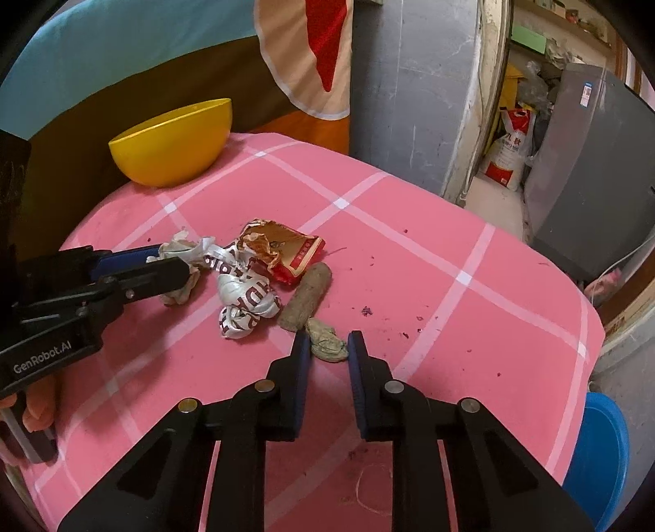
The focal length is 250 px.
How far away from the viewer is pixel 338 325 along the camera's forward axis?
0.13 meters

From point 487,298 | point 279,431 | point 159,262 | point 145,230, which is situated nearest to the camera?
point 279,431

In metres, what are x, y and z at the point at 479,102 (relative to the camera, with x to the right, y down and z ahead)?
(0.312, -0.344, 0.350)

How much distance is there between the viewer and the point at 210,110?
168 mm

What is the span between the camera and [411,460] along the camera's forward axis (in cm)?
4.7

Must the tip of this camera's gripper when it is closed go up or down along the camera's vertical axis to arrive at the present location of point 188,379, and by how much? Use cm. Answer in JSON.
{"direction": "down", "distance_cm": 1.9}

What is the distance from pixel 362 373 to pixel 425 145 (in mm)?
568

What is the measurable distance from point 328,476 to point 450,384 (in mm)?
74

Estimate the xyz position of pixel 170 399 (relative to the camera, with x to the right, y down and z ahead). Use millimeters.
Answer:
(-80, 65, 100)

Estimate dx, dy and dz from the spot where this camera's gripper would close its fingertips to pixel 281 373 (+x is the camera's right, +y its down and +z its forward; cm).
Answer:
(-1.8, 0.1, -4.1)

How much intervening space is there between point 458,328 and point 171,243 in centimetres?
17.5

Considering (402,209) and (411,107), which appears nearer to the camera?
(402,209)

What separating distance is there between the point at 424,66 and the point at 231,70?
382 mm

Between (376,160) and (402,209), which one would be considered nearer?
(402,209)

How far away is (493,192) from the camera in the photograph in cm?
103.9

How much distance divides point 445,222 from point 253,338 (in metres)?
0.16

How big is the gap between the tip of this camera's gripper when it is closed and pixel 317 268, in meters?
0.04

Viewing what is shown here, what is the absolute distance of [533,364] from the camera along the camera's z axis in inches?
3.93

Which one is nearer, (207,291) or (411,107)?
(207,291)

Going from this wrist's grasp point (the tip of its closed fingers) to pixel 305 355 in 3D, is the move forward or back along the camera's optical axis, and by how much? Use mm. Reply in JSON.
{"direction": "back", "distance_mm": 25}

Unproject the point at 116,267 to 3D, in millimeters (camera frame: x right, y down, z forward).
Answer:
(-125, -4, 113)

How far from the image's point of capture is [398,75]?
0.40m

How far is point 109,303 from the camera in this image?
8.1cm

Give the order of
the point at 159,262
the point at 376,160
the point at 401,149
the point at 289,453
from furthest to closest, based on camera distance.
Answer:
the point at 376,160 → the point at 401,149 → the point at 159,262 → the point at 289,453

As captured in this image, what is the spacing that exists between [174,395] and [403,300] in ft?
0.45

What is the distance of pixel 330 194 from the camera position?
19.5 centimetres

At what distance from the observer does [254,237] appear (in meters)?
0.12
